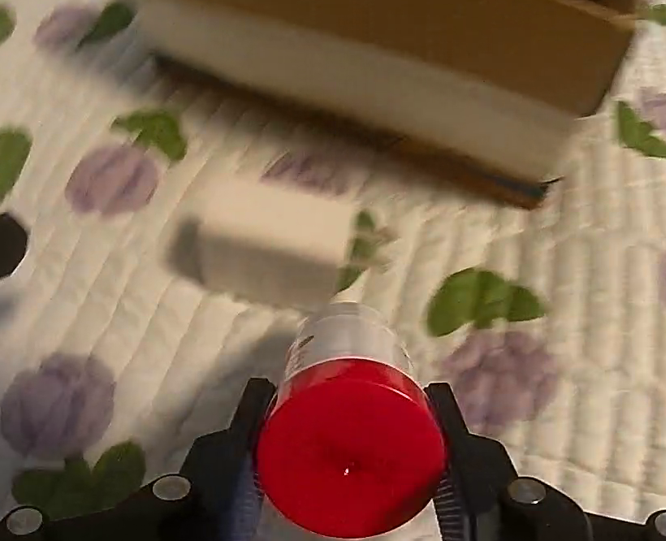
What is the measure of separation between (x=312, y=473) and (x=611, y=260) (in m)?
0.16

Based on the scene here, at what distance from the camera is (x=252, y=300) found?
0.20m

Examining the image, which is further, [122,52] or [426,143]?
[122,52]

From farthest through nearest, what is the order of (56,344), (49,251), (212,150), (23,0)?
(23,0) > (212,150) > (49,251) > (56,344)

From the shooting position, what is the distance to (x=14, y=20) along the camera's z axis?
25.3 centimetres

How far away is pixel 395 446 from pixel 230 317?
0.390 ft

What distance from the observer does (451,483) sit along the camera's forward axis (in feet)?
0.27

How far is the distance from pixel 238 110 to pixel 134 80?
0.07 m

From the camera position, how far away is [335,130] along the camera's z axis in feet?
0.78

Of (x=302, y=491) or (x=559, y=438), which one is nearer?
(x=302, y=491)

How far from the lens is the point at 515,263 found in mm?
197

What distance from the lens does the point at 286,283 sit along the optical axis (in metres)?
0.19

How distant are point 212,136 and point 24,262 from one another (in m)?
0.11

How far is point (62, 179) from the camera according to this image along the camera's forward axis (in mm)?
221

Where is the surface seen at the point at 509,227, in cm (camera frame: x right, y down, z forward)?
(7.7, -1.9, 20.9)

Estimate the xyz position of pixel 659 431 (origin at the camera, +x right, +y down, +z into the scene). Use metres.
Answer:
(0.113, 0.056, 0.140)

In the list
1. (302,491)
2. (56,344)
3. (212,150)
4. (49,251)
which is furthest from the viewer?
(212,150)

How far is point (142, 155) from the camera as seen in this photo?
0.752 feet

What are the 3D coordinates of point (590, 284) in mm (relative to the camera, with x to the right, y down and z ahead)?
(102, 6, 180)

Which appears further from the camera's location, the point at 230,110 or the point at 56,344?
the point at 230,110

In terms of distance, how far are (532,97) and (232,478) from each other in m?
0.16

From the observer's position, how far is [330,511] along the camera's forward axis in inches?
3.56

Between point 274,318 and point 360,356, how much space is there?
0.337 ft
